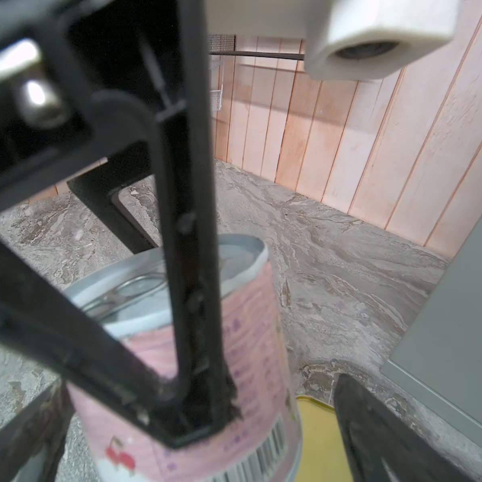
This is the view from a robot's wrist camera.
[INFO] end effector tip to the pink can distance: 30 mm.
